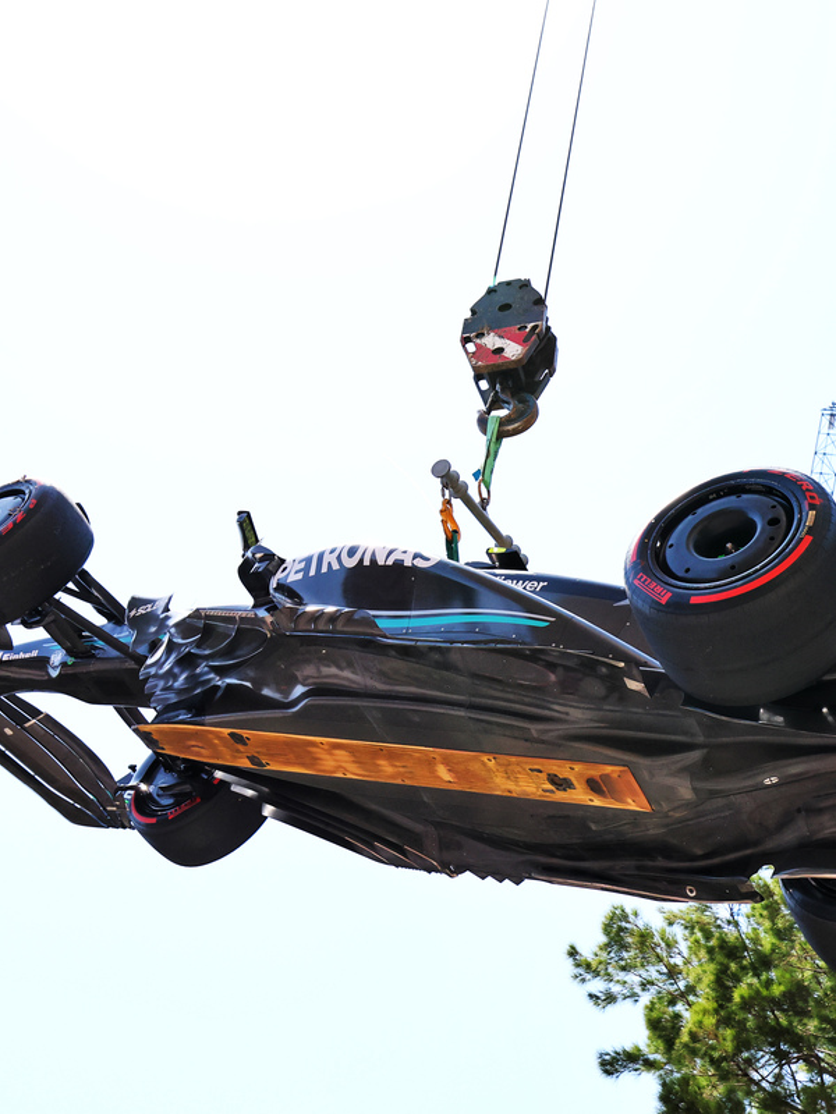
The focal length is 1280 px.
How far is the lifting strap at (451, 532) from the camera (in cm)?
688.3
